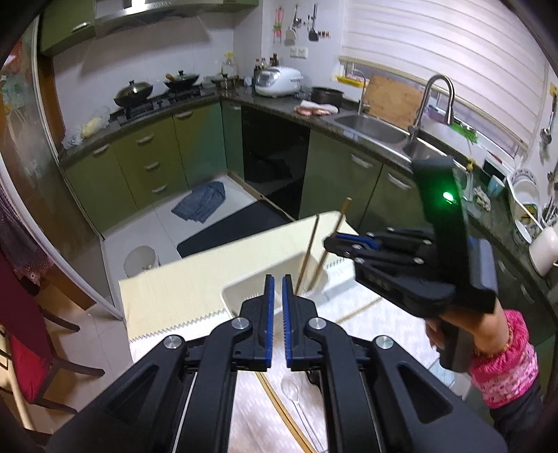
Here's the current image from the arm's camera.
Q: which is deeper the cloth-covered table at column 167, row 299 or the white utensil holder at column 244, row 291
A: the cloth-covered table
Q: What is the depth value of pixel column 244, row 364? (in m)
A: 0.064 m
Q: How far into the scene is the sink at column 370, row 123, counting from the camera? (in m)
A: 1.030 m
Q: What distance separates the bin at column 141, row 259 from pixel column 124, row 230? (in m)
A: 0.571 m
